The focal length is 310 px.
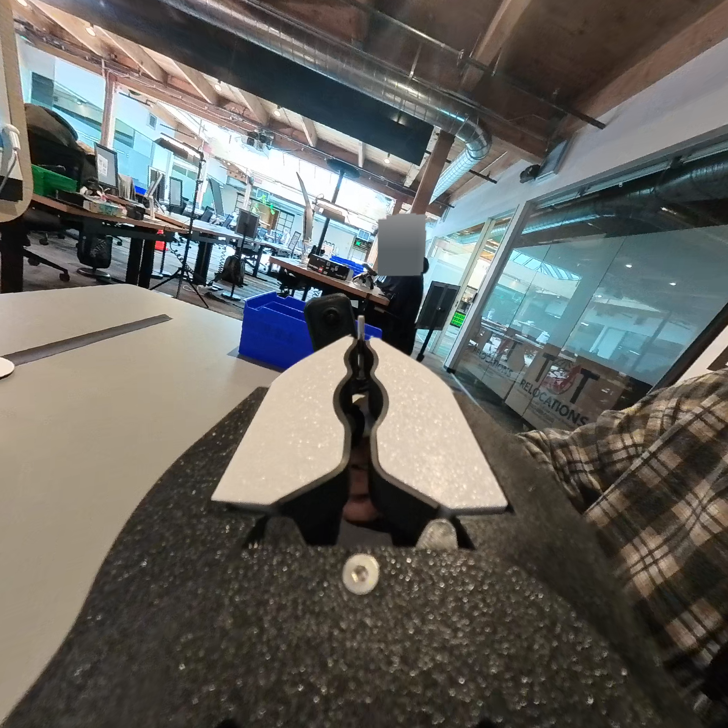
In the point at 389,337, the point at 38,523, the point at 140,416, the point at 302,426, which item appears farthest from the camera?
the point at 389,337

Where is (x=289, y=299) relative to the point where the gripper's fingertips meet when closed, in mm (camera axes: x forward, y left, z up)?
(596, 180, 146)

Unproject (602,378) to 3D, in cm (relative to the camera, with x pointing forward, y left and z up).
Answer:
(238.1, -185.8, -11.1)

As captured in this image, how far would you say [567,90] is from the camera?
3.049m

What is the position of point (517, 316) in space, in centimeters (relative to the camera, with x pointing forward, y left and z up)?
(361.5, -181.5, 56.3)

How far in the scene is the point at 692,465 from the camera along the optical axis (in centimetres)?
29.0

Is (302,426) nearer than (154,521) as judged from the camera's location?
No

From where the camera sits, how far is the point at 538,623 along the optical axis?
45 millimetres

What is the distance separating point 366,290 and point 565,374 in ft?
6.633

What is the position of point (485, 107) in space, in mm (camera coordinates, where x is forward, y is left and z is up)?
(3256, -1296, 2735)

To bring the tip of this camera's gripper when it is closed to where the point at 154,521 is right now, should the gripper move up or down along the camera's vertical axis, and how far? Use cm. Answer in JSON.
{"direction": "down", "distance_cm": 4.0}

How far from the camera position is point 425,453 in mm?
75

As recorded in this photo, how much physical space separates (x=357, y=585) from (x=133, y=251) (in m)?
3.609

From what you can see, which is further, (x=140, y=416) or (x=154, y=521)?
(x=140, y=416)

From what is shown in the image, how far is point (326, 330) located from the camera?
0.931 feet

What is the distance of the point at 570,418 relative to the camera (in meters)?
2.529

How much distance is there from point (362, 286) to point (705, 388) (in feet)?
6.517

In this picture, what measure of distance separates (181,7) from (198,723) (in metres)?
5.060

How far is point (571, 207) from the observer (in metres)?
3.316

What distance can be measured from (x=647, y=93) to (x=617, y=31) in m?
0.525

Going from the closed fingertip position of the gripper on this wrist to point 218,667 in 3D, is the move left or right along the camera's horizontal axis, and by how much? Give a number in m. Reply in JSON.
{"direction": "left", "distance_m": 0.018}

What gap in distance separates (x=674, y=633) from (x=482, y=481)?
1.165 feet

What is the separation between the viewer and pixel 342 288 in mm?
1809

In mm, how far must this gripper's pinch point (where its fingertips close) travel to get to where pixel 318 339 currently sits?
147

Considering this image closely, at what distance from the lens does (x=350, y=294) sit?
1.916 metres

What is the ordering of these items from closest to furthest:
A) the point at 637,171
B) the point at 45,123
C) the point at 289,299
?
the point at 289,299 < the point at 45,123 < the point at 637,171
